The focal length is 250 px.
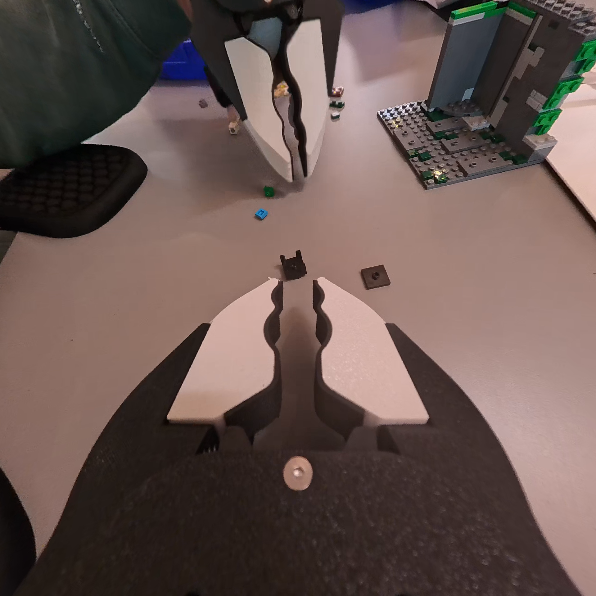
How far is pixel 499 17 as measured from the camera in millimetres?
198

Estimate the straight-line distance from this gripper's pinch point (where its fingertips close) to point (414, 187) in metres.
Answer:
0.149

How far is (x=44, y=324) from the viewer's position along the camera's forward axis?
201mm

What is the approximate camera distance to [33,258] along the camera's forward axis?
241 millimetres

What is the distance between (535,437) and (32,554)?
10.26 inches

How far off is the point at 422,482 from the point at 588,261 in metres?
0.207

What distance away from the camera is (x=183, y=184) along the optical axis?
10.38 inches

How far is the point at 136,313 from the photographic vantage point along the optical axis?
7.61 inches

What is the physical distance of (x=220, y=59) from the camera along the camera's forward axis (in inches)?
6.31

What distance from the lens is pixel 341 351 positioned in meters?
0.083

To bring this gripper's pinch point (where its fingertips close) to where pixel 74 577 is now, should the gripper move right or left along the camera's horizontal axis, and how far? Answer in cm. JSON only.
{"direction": "left", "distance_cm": 3.4}

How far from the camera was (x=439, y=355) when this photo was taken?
0.147 m

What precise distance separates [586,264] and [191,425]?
24.0 cm

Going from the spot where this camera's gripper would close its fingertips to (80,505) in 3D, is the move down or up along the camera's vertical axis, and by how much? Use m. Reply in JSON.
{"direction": "down", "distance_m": 0.049}

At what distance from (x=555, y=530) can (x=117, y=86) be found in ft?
1.435

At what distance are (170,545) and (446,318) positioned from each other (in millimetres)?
166

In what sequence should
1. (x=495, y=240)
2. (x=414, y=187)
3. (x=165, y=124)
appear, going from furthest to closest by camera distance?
(x=165, y=124), (x=414, y=187), (x=495, y=240)

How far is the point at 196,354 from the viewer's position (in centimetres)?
8.1

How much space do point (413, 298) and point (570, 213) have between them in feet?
0.443

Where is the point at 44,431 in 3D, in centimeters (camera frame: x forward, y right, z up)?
(15.9, -16.2, -8.5)

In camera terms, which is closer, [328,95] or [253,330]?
[253,330]

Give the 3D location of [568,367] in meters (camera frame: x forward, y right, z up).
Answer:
(0.135, 0.146, -0.037)

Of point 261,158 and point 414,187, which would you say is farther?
point 261,158

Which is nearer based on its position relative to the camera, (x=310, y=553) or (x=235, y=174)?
(x=310, y=553)

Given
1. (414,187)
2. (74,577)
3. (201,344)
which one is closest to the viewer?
(74,577)

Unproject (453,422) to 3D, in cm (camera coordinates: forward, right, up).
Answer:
(6.2, 3.9, -3.1)

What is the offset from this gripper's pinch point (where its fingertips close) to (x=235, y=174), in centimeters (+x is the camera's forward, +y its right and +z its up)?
(11.6, -6.5, 12.0)
